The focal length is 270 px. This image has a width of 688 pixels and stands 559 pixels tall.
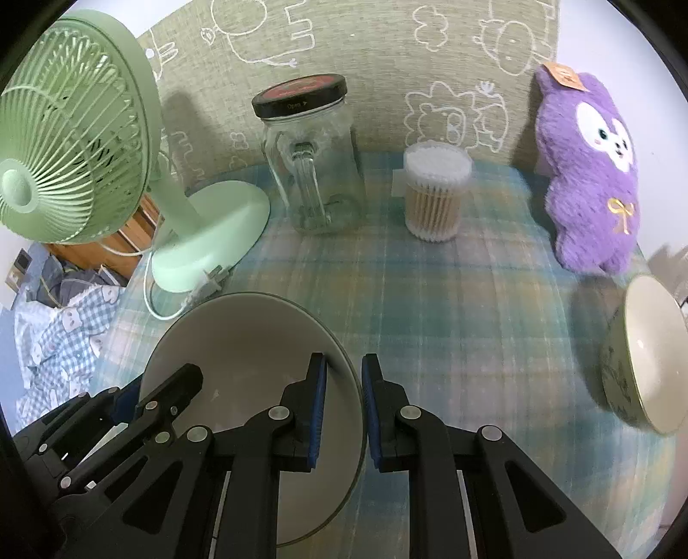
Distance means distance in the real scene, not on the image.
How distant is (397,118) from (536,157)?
18.7 cm

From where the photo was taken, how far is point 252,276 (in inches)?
9.50

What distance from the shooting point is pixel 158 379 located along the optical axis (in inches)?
4.65

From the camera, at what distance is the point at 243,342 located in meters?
0.146

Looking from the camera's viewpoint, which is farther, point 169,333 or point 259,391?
point 259,391

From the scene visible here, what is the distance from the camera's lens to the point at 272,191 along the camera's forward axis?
11.84 inches

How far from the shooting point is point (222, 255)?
0.803 ft

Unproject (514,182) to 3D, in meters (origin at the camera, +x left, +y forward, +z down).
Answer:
(-0.208, 0.249, -0.136)

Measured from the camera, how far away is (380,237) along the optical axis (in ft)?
0.788

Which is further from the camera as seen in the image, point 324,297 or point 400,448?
point 324,297

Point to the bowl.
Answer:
(645, 357)

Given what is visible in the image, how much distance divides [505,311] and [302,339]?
6.29 inches

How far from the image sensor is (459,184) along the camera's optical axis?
17.3 centimetres

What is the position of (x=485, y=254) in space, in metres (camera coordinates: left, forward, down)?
(-0.129, 0.212, -0.037)

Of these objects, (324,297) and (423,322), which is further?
(324,297)

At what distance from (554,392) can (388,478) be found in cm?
13.8

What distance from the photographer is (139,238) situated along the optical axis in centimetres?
46.9

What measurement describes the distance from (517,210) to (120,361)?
47.6 centimetres
